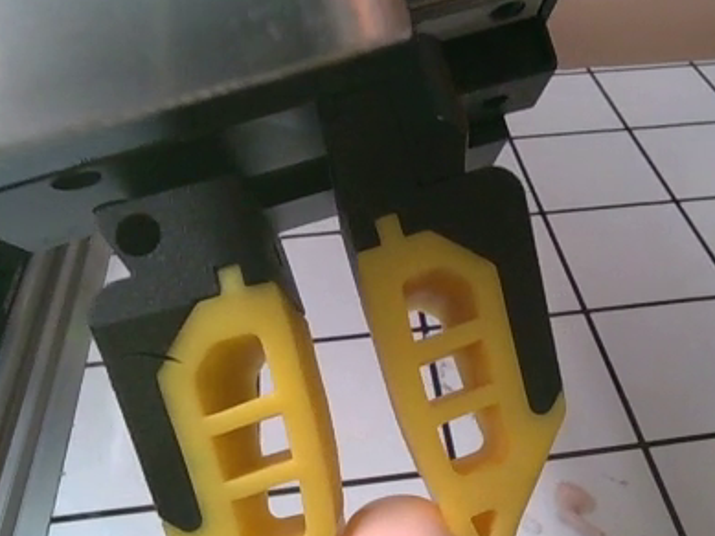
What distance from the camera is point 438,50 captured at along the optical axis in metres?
0.107

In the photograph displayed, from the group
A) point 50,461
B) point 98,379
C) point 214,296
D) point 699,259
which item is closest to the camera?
point 214,296

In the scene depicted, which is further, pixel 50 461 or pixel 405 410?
pixel 50 461

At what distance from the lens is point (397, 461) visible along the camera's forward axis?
36.6 centimetres

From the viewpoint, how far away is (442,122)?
103 mm

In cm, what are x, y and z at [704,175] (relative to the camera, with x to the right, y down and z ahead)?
(26.4, -7.1, 53.7)

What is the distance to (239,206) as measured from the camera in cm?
10.3

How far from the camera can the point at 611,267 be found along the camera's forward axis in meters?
0.465

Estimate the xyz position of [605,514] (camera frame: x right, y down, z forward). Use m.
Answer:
(0.120, 0.119, 0.334)

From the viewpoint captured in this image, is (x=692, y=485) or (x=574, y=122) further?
(x=574, y=122)

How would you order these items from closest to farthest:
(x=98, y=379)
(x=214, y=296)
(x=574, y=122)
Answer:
(x=214, y=296) < (x=98, y=379) < (x=574, y=122)

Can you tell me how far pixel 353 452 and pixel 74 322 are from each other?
7.81 inches

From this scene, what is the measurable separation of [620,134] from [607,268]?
169mm

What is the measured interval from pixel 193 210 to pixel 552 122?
1.786 feet

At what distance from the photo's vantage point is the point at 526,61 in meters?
0.124

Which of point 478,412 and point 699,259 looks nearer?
point 478,412

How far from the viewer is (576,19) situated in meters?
0.713

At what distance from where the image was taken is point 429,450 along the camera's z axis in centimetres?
11.1

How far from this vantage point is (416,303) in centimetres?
11.4

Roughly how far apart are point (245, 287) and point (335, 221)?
0.415m

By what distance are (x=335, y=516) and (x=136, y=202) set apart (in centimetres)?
5.5

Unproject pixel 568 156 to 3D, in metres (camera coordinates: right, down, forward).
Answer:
(0.166, -0.087, 0.562)
